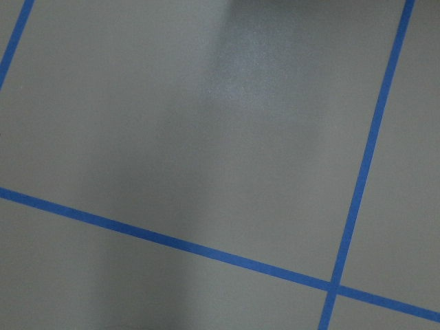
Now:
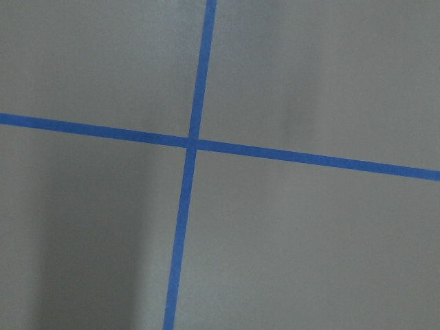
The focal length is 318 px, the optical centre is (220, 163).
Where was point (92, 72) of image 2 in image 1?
[253, 210]
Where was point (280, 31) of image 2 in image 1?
[425, 194]
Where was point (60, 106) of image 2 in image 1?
[221, 237]
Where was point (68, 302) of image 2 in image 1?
out of view
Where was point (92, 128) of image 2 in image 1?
[246, 261]
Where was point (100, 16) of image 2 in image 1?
[267, 161]
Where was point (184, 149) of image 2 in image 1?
[325, 292]
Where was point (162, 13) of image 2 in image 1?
[321, 164]
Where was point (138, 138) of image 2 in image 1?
[285, 276]
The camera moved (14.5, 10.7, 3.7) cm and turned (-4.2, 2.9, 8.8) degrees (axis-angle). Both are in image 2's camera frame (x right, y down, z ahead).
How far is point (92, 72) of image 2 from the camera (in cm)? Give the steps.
Same point in image 1: (253, 210)
Lens distortion: small
Corrected for the turn = (253, 210) rotated by (4.2, -2.9, -8.8) degrees = (242, 182)
Shift in x = 242 − 92 = 150 px
Pixels from centre = 242 − 220 = 22 px
Depth = (focal length × move right − pixels from centre × move ahead) ÷ shift = (318 × 14.5 − 22 × 3.7) ÷ 150 = (4611 − 81.4) ÷ 150 = 4529.6 ÷ 150 = 30.2 cm
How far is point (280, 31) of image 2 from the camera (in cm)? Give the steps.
Same point in image 1: (425, 194)
Lens distortion: small
Corrected for the turn = (425, 194) rotated by (4.2, -2.9, -8.8) degrees = (403, 141)
Shift in x = 403 − 280 = 123 px
Pixels from centre = 403 − 220 = 183 px
Depth = (focal length × move right − pixels from centre × move ahead) ÷ shift = (318 × 14.5 − 183 × 3.7) ÷ 123 = (4611 − 677.1) ÷ 123 = 3933.9 ÷ 123 = 32.0 cm
